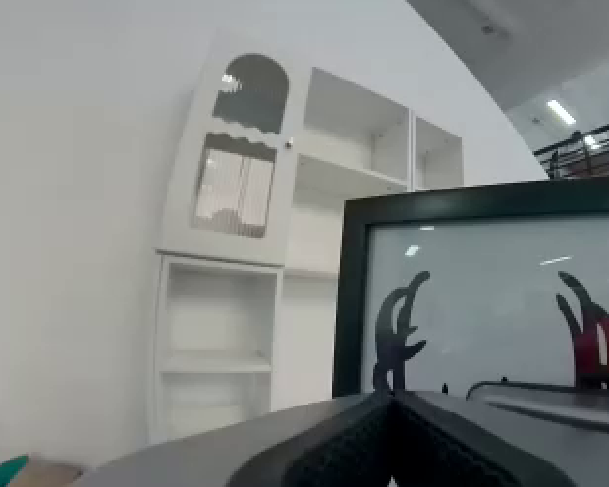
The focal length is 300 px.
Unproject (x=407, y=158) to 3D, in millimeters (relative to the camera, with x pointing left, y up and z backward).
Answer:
(-347, 303, -963)

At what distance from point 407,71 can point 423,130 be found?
0.602 m

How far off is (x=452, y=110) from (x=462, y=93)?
22.6cm

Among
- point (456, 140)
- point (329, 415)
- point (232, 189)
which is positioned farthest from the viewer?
point (456, 140)

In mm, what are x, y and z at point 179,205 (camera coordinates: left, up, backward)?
(290, 87, -695)

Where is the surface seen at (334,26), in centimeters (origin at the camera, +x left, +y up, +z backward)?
(-9.4, 105.9, -127.0)

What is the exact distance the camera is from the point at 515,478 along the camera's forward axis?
0.142 feet

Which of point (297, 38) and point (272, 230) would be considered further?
point (297, 38)

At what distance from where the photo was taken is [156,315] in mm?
658

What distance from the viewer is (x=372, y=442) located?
0.087 meters

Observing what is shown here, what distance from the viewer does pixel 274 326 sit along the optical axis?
0.737 metres

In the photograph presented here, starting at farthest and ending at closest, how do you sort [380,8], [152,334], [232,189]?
[380,8]
[232,189]
[152,334]

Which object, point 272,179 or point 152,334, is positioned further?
point 272,179

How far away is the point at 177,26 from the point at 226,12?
21.8 centimetres

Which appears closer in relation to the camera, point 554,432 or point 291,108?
point 554,432

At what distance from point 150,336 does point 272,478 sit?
2.278 feet

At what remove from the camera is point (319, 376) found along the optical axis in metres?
0.991

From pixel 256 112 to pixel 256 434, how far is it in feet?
2.709

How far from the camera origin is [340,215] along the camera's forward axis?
1.128 metres

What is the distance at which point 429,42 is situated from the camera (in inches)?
59.68

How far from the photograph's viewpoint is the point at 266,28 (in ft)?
3.705

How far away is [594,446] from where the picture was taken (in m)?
0.043
